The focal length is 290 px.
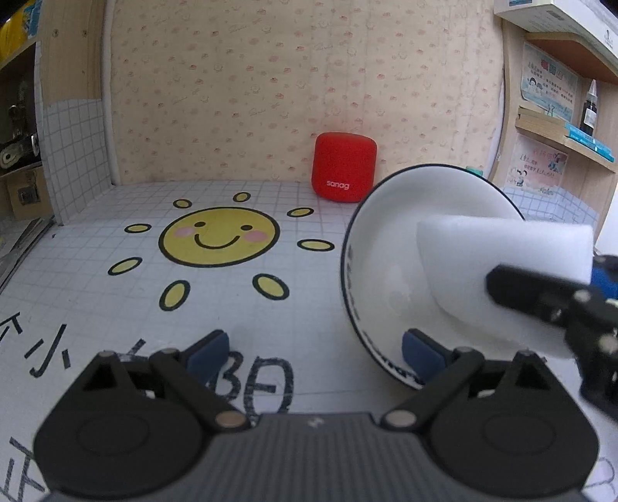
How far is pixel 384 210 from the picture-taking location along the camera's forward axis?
0.14 metres

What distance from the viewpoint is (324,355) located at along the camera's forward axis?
0.16 meters

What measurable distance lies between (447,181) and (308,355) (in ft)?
0.39

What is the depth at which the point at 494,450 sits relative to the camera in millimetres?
39

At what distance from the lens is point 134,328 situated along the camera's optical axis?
15.5 cm

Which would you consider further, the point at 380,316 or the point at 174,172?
the point at 174,172

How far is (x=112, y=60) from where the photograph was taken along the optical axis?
25.1 cm

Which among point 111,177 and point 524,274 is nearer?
point 524,274

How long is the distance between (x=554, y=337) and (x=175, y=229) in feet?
0.99

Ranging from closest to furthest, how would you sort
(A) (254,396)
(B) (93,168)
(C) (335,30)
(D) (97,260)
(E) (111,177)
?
(A) (254,396)
(D) (97,260)
(C) (335,30)
(B) (93,168)
(E) (111,177)

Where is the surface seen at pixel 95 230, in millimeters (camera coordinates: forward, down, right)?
(252, -40, -246)

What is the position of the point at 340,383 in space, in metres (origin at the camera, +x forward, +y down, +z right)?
(0.141, 0.062, 0.014)

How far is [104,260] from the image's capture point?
0.21 metres

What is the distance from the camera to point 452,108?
1.060 feet

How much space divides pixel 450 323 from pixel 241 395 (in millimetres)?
114

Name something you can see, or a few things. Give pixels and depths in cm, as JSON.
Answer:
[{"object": "red speaker", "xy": [343, 167], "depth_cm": 31.4}, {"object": "sponge", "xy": [502, 254], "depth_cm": 10.3}, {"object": "white bowl", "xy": [390, 247], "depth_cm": 14.4}]

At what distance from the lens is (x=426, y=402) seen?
0.203ft

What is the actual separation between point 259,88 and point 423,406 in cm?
37.8
